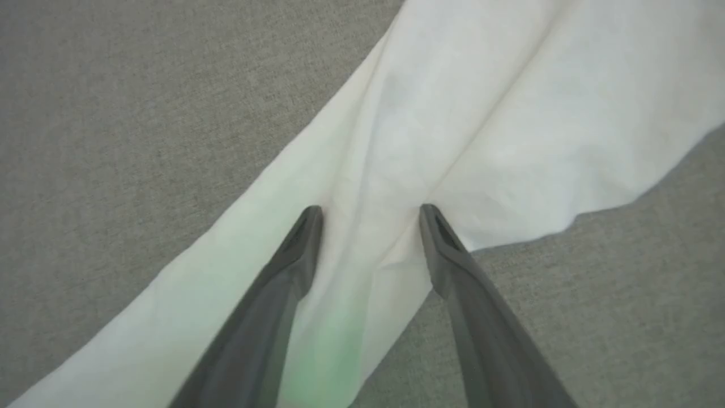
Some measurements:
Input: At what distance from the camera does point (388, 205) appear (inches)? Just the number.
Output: 4.4
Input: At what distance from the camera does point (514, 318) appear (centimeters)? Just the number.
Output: 6.2
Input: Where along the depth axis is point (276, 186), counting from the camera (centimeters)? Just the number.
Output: 11.0
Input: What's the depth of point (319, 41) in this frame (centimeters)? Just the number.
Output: 11.7
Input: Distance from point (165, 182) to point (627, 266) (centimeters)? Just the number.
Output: 18.0
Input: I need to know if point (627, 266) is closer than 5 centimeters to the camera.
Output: no
